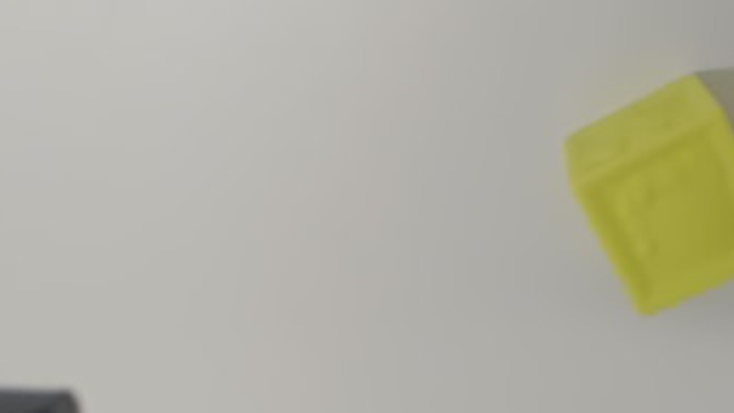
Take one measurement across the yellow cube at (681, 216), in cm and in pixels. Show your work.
Physical size ≈ 6.8 cm
Edges: (627, 109), (717, 285)
Apparent size = √((717 - 627)² + (285 - 109)²) = 198 px
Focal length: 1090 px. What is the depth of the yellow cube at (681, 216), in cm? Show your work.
Depth = focal length · physical size / apparent size = 1090 · 6.8 / 198 = 37.4 cm
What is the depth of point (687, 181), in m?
0.35
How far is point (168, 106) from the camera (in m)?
0.40
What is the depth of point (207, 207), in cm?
40.6
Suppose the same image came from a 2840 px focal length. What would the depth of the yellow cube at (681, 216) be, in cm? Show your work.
Depth = focal length · physical size / apparent size = 2840 · 6.8 / 198 = 97.5 cm
